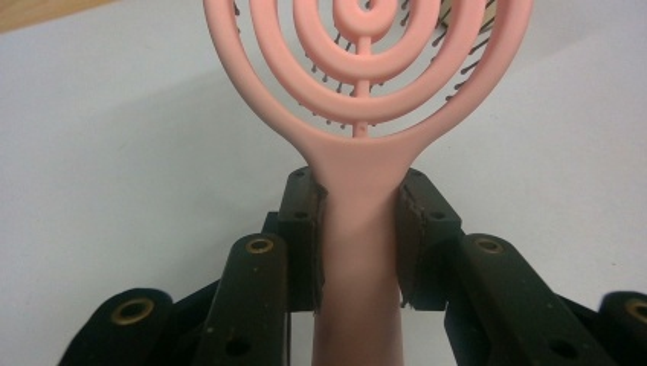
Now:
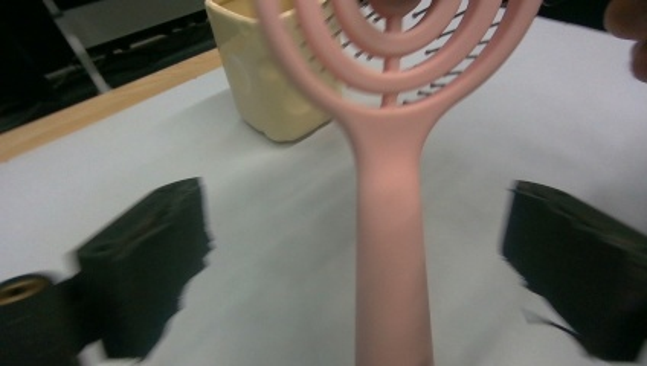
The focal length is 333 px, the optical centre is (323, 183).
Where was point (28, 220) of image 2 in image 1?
[185, 62]
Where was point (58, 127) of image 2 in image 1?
out of view
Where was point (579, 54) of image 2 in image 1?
out of view
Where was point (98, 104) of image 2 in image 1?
out of view
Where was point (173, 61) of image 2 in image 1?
out of view
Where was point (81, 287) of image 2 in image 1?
on the gripper
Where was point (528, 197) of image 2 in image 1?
on the gripper
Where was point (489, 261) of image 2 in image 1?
out of view
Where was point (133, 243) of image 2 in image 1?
on the gripper
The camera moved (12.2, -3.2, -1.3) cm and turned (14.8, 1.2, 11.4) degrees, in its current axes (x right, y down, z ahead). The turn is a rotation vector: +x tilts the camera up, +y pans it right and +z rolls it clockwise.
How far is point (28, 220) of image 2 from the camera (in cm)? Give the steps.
Match in image 1: (185, 62)
Lens distortion: small
With the camera's turn undone = (185, 62) rotated by (-14.8, -1.2, -11.4) degrees = (171, 180)
Disparity in x = 171 - 28 = 143 px
Pixels from centre = 171 - 323 = -152 px
Depth = (focal length * move right - pixels from centre * move ahead) / disparity = (333 * 12.2 - (-152) * (-1.3)) / 143 = (4062.6 - 197.6) / 143 = 3865 / 143 = 27.0 cm
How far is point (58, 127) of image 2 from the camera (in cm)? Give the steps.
Match in image 1: out of view, so can't triangulate
Depth ≈ 37.9 cm
